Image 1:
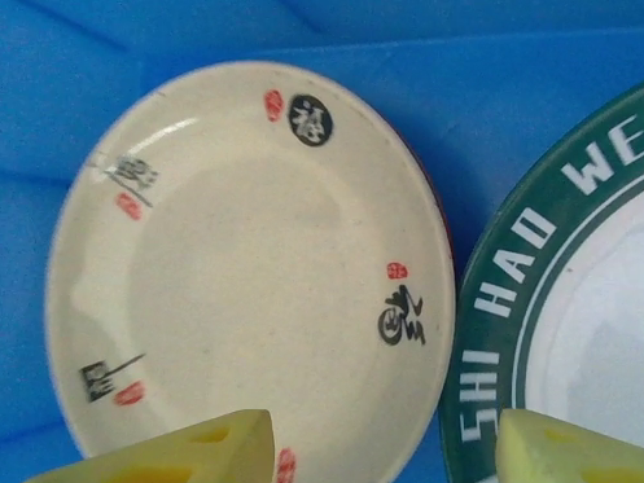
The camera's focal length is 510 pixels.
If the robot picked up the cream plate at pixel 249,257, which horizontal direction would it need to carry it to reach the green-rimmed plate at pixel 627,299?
right

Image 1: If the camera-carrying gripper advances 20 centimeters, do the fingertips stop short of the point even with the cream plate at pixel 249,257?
no

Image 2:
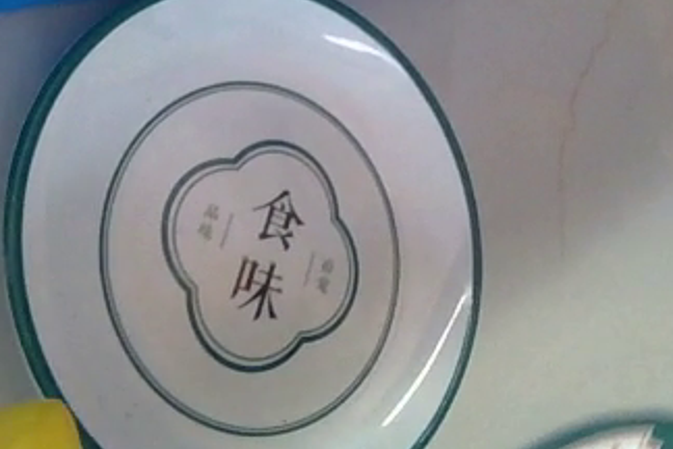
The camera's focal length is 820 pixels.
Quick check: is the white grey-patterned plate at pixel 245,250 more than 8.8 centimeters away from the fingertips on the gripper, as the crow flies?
yes

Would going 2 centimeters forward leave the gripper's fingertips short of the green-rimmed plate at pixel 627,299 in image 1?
yes

